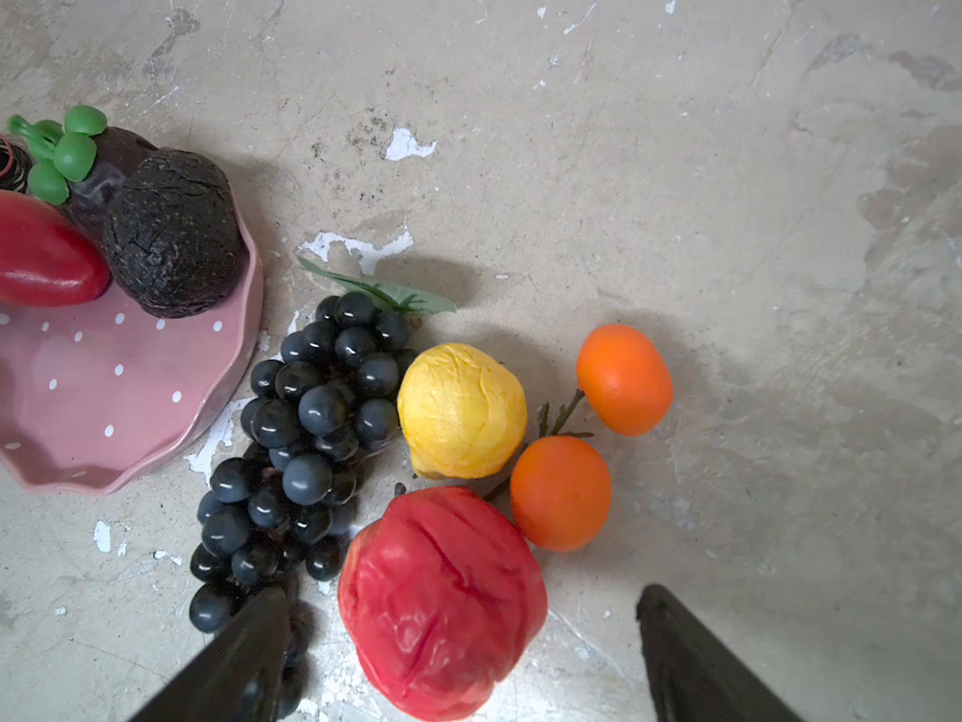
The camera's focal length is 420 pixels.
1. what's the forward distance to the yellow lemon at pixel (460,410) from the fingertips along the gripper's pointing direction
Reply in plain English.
7.4 cm along the approach axis.
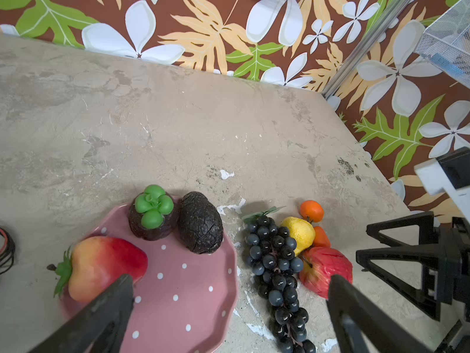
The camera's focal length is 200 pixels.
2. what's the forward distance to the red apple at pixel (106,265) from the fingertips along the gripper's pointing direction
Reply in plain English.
7.0 cm along the approach axis.
